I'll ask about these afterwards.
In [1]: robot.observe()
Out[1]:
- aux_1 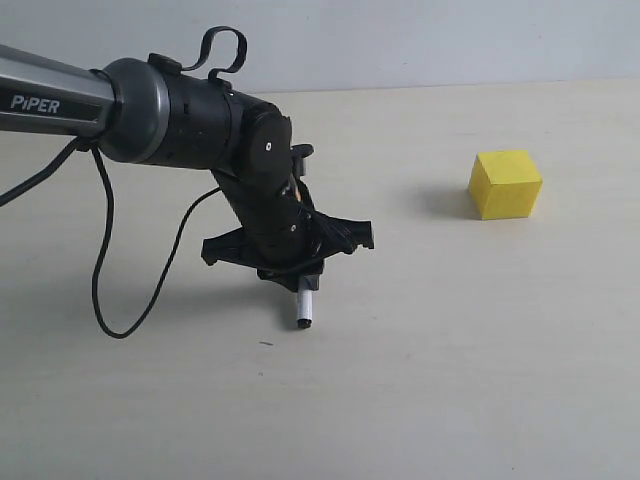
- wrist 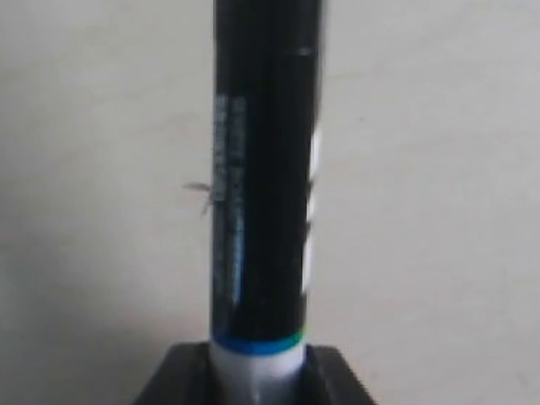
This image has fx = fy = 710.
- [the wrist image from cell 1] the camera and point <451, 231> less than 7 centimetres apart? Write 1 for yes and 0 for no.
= 0
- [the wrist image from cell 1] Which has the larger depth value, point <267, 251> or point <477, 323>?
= point <477, 323>
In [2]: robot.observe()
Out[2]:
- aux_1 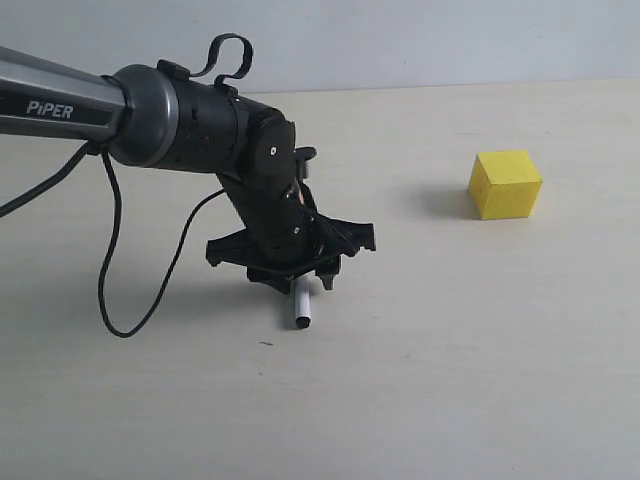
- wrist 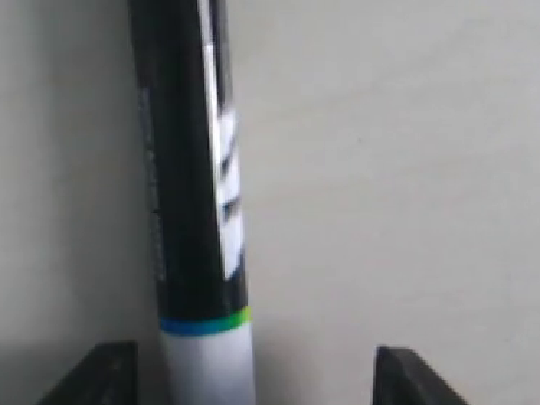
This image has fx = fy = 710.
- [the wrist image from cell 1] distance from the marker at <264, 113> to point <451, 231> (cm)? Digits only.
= 6.5
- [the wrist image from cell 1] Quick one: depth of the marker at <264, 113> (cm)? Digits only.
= 8.6
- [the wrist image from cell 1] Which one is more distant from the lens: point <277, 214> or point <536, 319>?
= point <536, 319>
